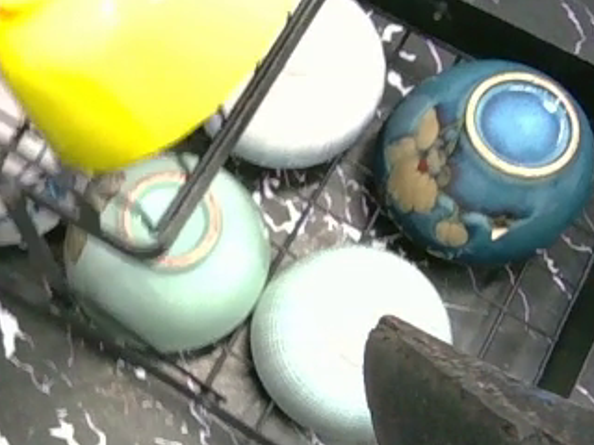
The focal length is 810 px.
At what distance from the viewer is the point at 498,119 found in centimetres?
45.6

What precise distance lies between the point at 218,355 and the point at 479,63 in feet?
0.743

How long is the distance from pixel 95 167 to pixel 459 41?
1.105ft

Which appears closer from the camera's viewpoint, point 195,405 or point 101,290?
point 101,290

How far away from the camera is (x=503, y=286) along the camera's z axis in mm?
528

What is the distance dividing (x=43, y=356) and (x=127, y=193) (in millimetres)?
124

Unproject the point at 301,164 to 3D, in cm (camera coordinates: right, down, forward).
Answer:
(0.0, -3.5, 49.3)

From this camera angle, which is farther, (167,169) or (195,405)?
(195,405)

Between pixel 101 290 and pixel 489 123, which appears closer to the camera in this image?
pixel 101 290

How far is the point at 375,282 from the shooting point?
1.427ft

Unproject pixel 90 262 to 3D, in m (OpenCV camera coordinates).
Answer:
(-0.113, 0.022, 0.424)

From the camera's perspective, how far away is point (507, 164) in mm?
447

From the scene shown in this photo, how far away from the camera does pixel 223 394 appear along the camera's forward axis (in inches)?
18.87

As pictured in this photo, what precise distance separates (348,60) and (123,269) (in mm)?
172

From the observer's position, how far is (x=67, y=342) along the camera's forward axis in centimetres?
47.1

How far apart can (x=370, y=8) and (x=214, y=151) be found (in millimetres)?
321

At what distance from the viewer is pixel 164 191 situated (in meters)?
0.421

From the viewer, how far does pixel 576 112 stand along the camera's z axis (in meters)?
0.469

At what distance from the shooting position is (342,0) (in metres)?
0.475

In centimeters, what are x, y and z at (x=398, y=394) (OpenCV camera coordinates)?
(1.6, 2.8, 13.7)

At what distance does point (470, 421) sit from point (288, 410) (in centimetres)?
35.1
